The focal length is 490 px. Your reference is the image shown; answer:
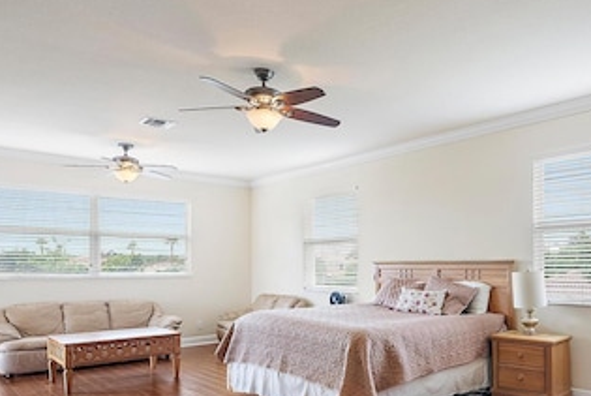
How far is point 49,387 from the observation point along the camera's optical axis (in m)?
5.59

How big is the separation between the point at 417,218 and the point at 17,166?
16.7ft

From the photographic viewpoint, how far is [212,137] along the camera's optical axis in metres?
5.99

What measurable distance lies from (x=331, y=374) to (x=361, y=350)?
0.35 meters

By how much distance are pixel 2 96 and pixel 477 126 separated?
167 inches

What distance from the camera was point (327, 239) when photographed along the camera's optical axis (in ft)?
23.2

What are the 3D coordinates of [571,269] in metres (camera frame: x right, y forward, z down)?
(2.48, 3.95, 0.62)

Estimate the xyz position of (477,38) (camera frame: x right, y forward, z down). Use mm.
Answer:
(1186, 3129, -1017)

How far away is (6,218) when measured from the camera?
7.18 meters

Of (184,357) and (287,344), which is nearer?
(287,344)

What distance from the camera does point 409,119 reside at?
4872 millimetres

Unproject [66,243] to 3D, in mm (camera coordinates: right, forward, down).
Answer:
(-2953, 7499, 688)

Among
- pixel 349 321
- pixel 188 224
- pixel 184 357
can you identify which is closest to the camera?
pixel 349 321

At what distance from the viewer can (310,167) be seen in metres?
7.39

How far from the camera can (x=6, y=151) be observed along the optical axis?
714 cm

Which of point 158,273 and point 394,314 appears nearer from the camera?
point 394,314

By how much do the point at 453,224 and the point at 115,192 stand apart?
4965mm

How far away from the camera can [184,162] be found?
745 cm

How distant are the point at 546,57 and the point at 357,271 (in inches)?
151

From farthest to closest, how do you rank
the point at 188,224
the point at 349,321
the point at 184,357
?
the point at 188,224, the point at 184,357, the point at 349,321

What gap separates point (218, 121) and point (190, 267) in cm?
361

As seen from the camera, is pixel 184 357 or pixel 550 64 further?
pixel 184 357

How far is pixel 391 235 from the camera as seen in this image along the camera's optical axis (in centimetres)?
589
